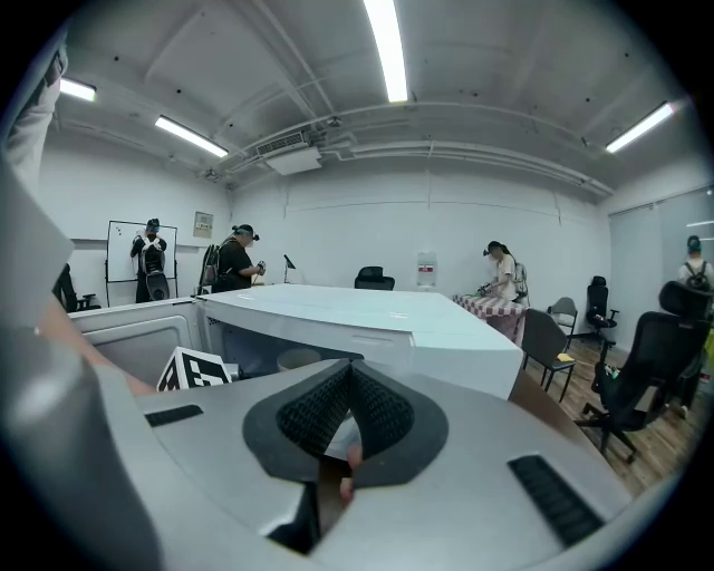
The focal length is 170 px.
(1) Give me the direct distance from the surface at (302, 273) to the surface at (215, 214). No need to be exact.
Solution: The estimated distance from the surface at (215, 214) to the surface at (302, 273) is 265 centimetres.
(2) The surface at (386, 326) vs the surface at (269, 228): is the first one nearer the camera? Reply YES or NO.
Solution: YES
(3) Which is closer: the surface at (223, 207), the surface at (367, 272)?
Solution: In the depth comparison of the surface at (223, 207) and the surface at (367, 272), the closer one is the surface at (367, 272).
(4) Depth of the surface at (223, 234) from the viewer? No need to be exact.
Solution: The depth of the surface at (223, 234) is 338 centimetres.
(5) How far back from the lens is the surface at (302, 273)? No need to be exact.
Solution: The z-distance from the camera to the surface at (302, 273) is 295 centimetres.
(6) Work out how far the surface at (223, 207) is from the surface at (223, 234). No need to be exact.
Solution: The segment joining the surface at (223, 207) and the surface at (223, 234) has a length of 65 centimetres.
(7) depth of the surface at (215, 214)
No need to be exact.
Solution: Measured from the camera, the surface at (215, 214) is 310 centimetres away.
